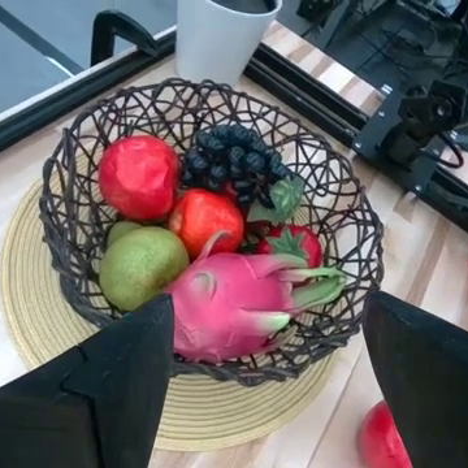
The pink dragon fruit located at x=239, y=306 lies ahead of the gripper tips, along the gripper axis, by 0.19 meters.
